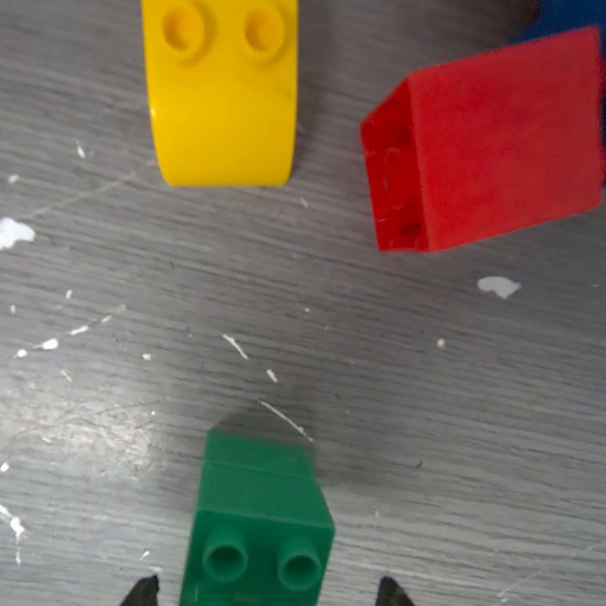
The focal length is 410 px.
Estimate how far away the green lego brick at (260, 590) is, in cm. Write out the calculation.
Real size ≈ 3.1 cm
Edges: (184, 578), (317, 600)
Size in pixels = √((317 − 184)² + (600 − 578)²) = 135 px
Distance = focal length × real size ÷ size in pixels = 410 × 3.1 ÷ 135 = 9.4 cm
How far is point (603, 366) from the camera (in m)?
0.129
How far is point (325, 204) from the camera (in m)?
0.111
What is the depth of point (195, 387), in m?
0.121
